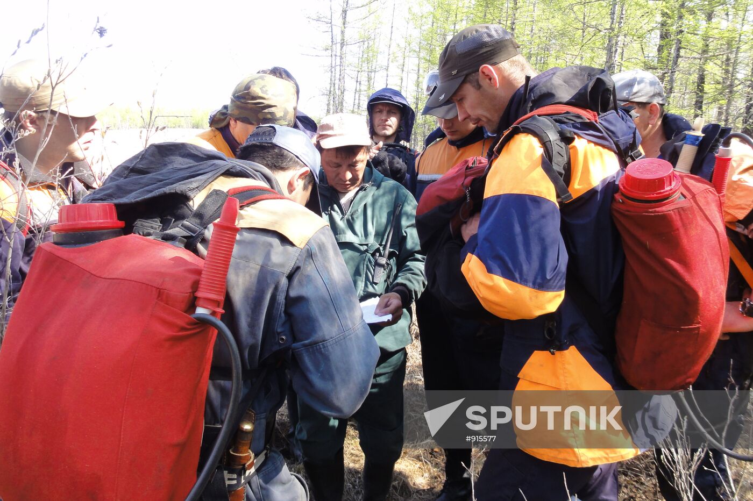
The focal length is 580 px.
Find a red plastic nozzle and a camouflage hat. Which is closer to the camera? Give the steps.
Red plastic nozzle: at (218, 259), depth ≈ 91.6 cm
Camouflage hat: at (260, 102), depth ≈ 190.0 cm
Comparison: 91.6 < 190.0
Answer: red plastic nozzle
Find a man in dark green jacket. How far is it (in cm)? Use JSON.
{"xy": [374, 276], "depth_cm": 191.4}
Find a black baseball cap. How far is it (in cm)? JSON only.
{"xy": [470, 57], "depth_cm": 140.8}
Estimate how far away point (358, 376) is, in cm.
113.8
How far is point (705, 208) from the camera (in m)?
1.146
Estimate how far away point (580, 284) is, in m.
1.264
